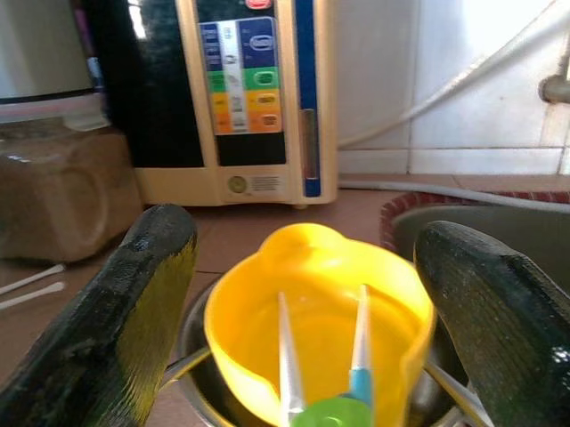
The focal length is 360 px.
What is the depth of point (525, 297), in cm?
6.3
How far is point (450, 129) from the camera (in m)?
0.478
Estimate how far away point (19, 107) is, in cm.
28.2
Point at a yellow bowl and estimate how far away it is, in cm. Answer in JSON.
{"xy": [307, 261], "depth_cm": 23.4}
